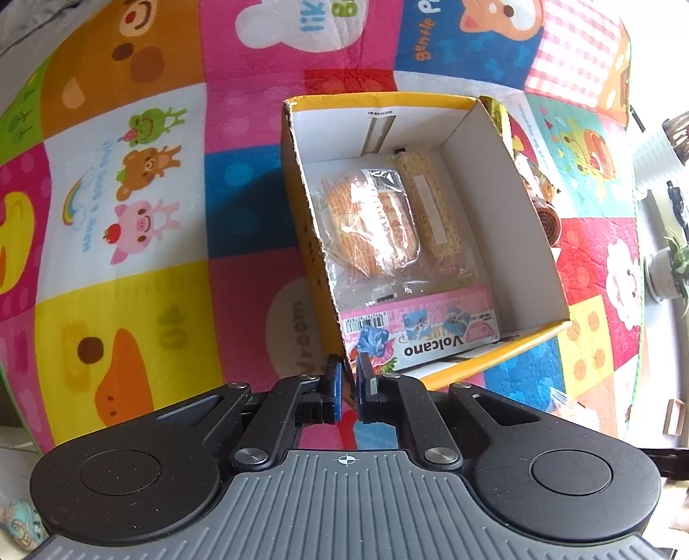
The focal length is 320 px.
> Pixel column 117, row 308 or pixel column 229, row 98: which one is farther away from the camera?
Pixel column 229, row 98.
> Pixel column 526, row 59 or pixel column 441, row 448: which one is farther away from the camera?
Pixel column 526, row 59.
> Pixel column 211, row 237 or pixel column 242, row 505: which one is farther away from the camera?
Pixel column 211, row 237.
